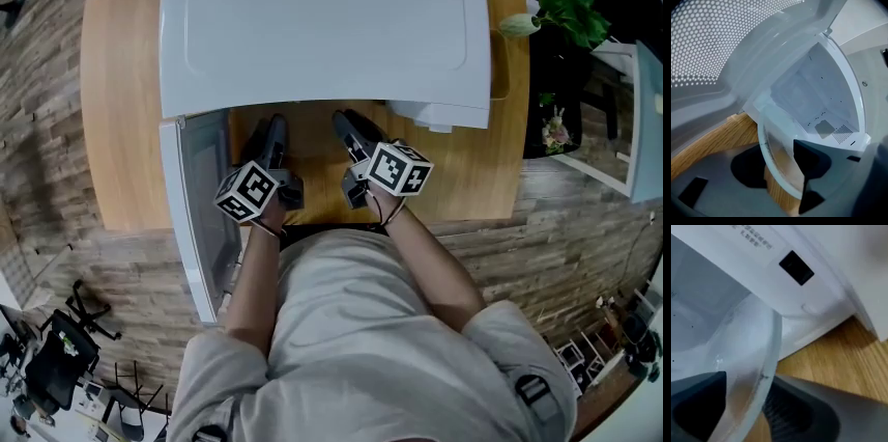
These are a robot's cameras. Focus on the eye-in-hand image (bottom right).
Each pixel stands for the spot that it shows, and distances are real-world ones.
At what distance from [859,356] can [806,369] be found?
0.052 metres

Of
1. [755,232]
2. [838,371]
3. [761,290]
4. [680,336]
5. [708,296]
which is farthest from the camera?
[708,296]

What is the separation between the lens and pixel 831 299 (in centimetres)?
9.1

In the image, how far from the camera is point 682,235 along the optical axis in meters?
0.047

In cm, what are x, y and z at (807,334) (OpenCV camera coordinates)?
(2.3, 0.1, 11.4)

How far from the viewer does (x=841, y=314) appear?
10.2cm

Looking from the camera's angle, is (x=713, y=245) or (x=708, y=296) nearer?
(x=713, y=245)

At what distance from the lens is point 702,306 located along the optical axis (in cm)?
35.0

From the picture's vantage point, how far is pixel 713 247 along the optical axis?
56 millimetres

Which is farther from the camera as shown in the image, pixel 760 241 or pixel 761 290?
pixel 761 290

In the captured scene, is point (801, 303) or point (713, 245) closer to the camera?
point (713, 245)

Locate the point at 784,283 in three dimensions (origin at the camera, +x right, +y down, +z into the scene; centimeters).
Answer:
(0.4, -3.1, 7.9)

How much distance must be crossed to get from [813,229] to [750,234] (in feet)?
0.110

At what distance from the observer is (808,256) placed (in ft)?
0.224

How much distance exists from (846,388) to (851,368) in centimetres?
1.6

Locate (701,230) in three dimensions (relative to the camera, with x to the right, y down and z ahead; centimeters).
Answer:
(-3.9, -5.4, 4.8)

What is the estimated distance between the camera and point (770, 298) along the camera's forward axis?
0.086m

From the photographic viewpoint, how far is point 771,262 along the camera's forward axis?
6.8cm

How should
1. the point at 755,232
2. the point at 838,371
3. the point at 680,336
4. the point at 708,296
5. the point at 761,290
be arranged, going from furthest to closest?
the point at 708,296 → the point at 680,336 → the point at 838,371 → the point at 761,290 → the point at 755,232

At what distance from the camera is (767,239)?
0.058 metres

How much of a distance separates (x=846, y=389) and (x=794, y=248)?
10.6cm

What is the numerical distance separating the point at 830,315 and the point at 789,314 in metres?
0.033

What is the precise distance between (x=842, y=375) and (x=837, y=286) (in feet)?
0.232
